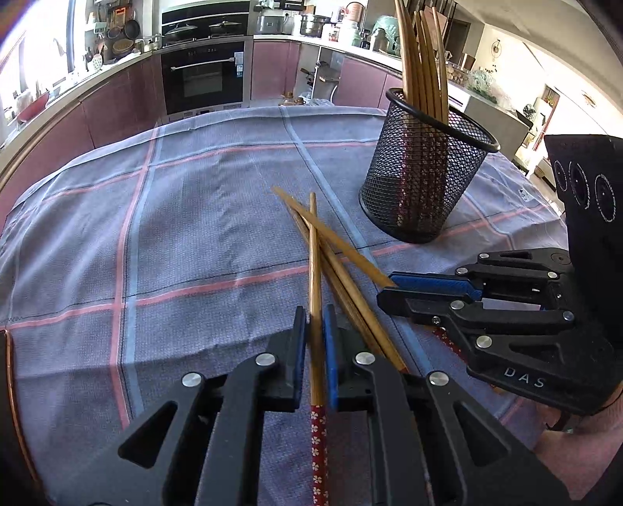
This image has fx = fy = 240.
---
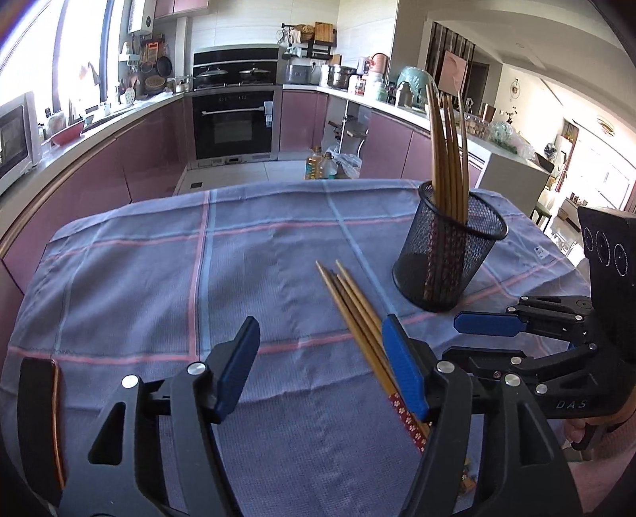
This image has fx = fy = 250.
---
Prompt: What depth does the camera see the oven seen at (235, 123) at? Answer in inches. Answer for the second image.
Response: 74

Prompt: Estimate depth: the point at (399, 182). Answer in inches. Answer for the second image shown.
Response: 15

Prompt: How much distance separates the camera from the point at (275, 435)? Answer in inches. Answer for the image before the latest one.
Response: 3

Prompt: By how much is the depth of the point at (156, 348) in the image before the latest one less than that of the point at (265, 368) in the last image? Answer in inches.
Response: 2

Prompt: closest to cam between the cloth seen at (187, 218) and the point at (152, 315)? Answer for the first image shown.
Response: point at (152, 315)

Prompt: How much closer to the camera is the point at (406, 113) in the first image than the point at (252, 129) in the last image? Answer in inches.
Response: 73

